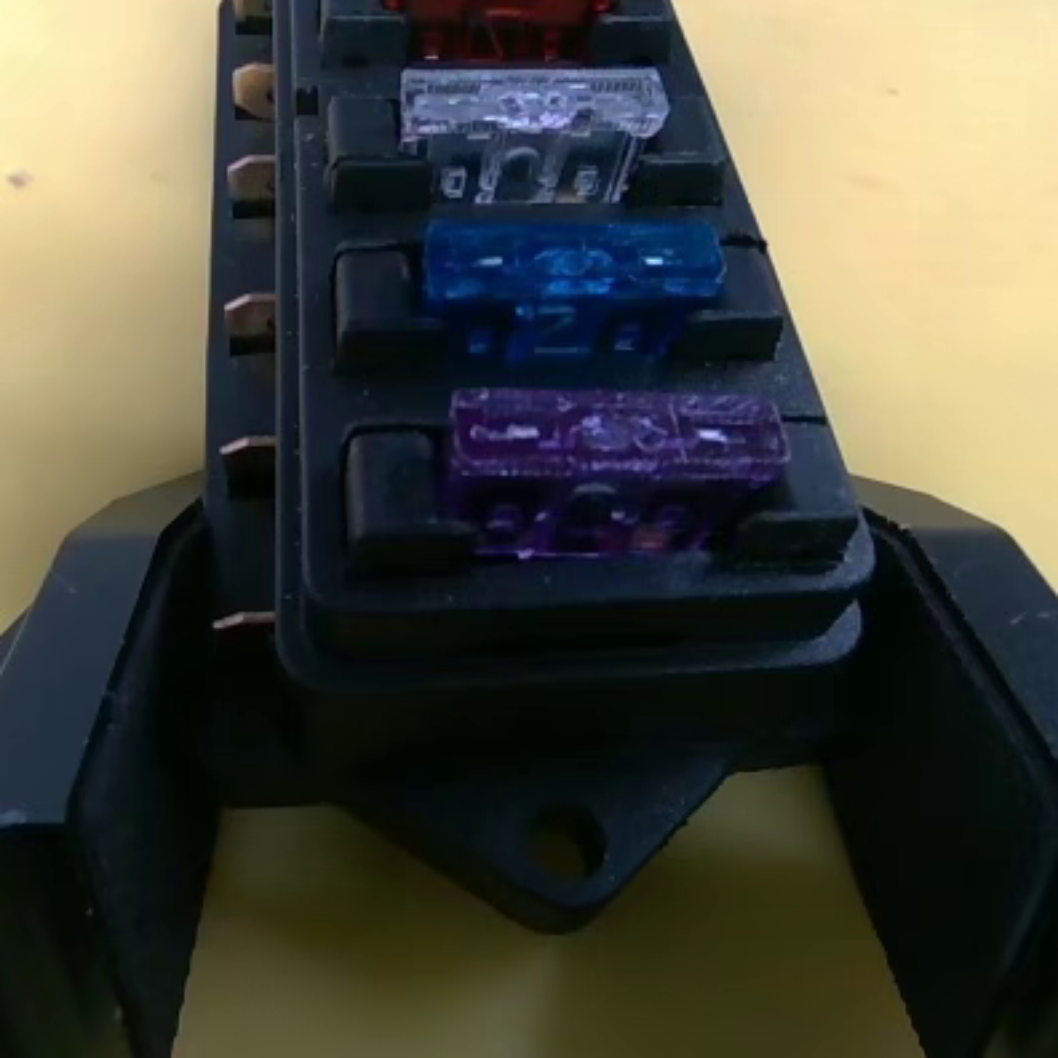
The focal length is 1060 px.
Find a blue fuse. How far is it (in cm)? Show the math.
Pixel: (546, 289)
Edges: (425, 290), (719, 293)
Size in pixels = sqrt((719 - 425)**2 + (293 - 290)**2) = 294 px
Physical size ~ 2.2 cm
Distance = focal length * physical size / size in pixels = 1060 * 2.2 / 294 = 7.9 cm
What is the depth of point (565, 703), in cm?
7.0
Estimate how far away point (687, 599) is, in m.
0.067
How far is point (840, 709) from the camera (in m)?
0.077
